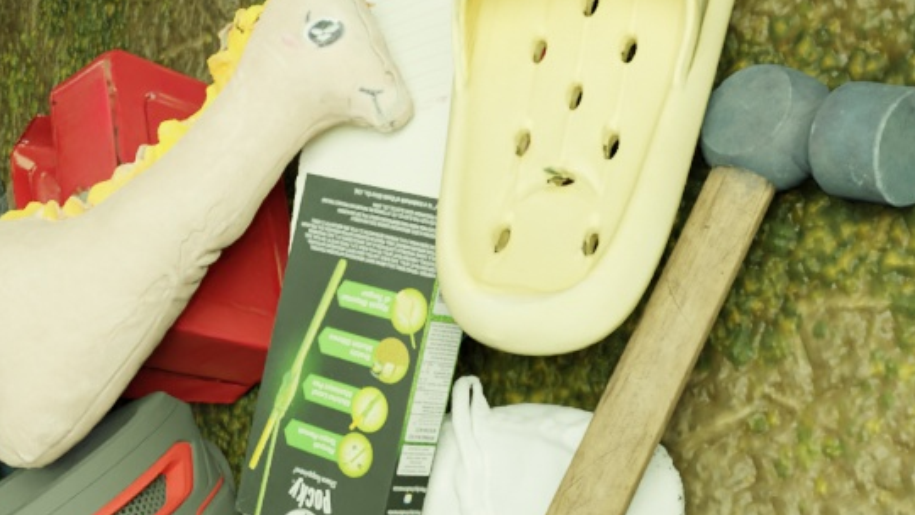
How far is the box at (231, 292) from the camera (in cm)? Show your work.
Endpoints: (81, 68), (258, 383)
Real span ≈ 18.9 cm
Apparent span = √((258 - 81)² + (383 - 68)²) = 361 px
Focal length ≈ 1550 px
Depth = focal length · real span / apparent span = 1550 · 18.9 / 361 = 81.1 cm
